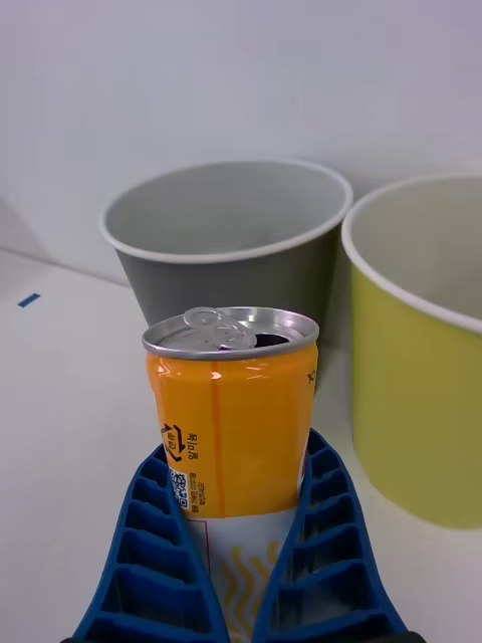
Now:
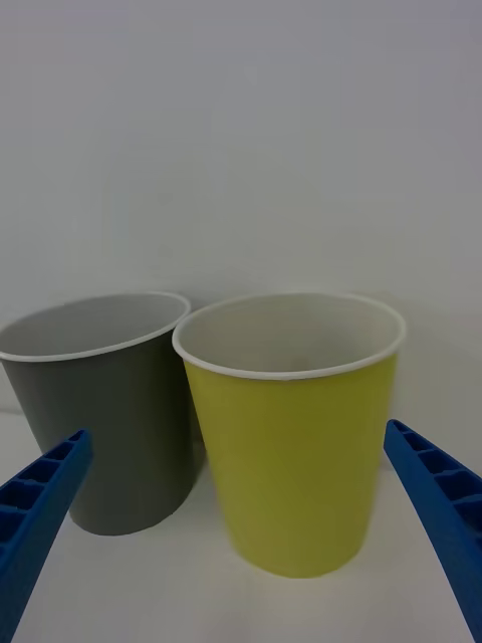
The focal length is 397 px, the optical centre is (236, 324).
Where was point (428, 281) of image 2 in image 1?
out of view
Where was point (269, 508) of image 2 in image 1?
[440, 473]
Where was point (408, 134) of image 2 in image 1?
out of view
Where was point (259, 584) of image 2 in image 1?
[399, 531]
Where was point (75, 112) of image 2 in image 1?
out of view
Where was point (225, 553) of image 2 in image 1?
[357, 487]
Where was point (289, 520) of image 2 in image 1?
[462, 489]
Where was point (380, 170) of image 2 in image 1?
out of view
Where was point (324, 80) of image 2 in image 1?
out of view
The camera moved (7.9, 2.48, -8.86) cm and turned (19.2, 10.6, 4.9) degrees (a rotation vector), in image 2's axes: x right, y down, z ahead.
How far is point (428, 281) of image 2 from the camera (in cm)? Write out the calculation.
Same point in image 1: out of view, so can't triangulate
Estimated depth ≈ 40.4 cm
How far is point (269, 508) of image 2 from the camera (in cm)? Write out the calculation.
Same point in image 1: (440, 473)
Lens distortion: small
Corrected for the turn = (440, 473) rotated by (-19.2, -10.6, -4.9) degrees = (402, 613)
Shift in x = 402 − 269 = 133 px
Pixels from centre = 402 − 236 = 166 px
Depth = (focal length × move right − pixels from centre × move ahead) ÷ shift = (397 × 7.9 − 166 × (-8.86)) ÷ 133 = (3136.3 − (-1470.76)) ÷ 133 = 4607.06 ÷ 133 = 34.6 cm
